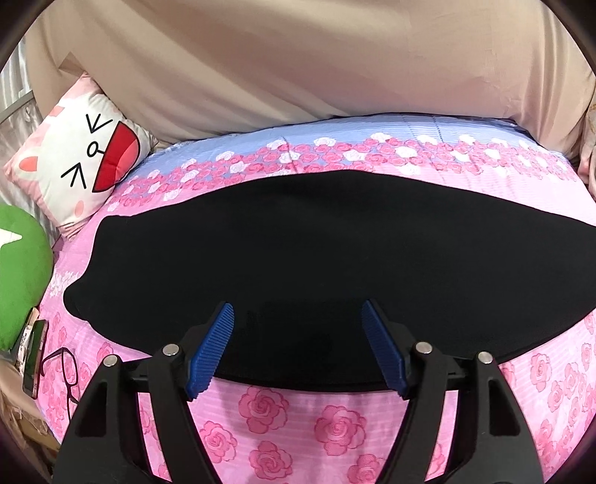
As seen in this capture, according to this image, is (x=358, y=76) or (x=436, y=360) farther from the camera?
(x=358, y=76)

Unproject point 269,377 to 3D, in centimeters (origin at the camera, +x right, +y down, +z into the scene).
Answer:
(-1.9, 9.5, 14.0)

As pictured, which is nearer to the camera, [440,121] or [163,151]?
[440,121]

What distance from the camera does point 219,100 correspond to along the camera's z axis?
1.230 ft

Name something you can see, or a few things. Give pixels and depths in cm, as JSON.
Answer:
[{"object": "pink rose-print sheet", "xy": [335, 421], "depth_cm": 11.7}, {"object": "black pants", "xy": [291, 253], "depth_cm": 19.3}]

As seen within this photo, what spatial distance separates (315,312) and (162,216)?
22.3 cm

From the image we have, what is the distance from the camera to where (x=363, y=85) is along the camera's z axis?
314 millimetres

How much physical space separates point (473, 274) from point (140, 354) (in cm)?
31.2

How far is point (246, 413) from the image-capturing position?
0.128 metres

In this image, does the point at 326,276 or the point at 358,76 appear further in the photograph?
the point at 358,76

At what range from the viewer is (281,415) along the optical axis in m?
0.126

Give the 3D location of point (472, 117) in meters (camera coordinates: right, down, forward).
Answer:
(0.399, -0.285, 0.343)

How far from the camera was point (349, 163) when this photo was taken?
314mm

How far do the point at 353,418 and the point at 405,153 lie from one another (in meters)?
0.353

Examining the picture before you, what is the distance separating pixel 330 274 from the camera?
0.175 meters

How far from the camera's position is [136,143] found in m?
0.438

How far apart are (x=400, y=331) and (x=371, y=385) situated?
73 mm

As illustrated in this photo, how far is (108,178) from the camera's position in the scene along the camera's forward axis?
40.2 cm
